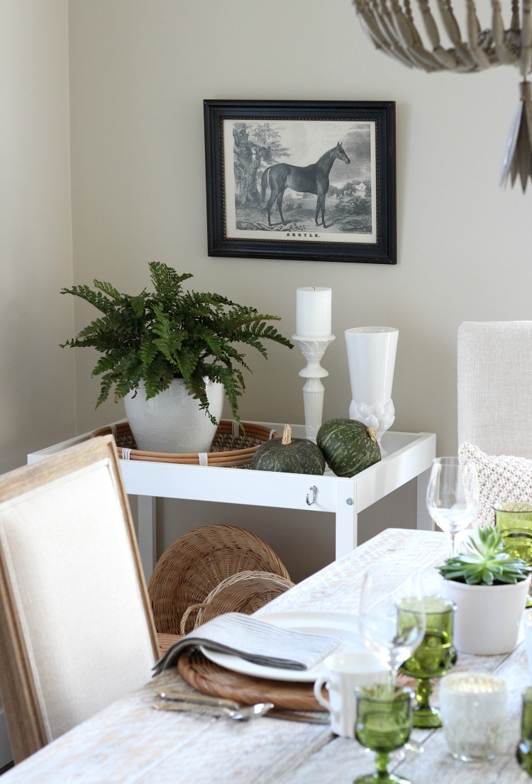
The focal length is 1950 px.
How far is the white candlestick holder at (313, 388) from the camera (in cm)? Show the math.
Opposite edges: (313, 338), (313, 441)
True size across the line of sight ~ 23.1 cm
Size in the image = 441 - 338 = 103 px
Depth = focal length * true size / size in the image = 1950 * 23.1 / 103 = 437.3 cm
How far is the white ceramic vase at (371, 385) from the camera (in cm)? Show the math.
Opposite edges: (379, 326), (379, 443)
True size across the line of sight ~ 25.3 cm
Size in the image = 443 - 326 = 117 px
Depth = focal length * true size / size in the image = 1950 * 25.3 / 117 = 421.7 cm
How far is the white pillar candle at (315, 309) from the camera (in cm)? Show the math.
Opposite edges: (313, 287), (313, 338)
True size across the line of sight ~ 11.3 cm
Size in the image = 338 - 287 = 51 px
Depth = focal length * true size / size in the image = 1950 * 11.3 / 51 = 432.1 cm
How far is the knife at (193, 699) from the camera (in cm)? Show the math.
Opposite edges: (156, 696), (240, 705)
True size across the line of sight ~ 12.0 cm
Size in the image = sqrt((240 - 156)**2 + (705 - 696)**2) = 84 px
Depth = focal length * true size / size in the image = 1950 * 12.0 / 84 = 278.6 cm
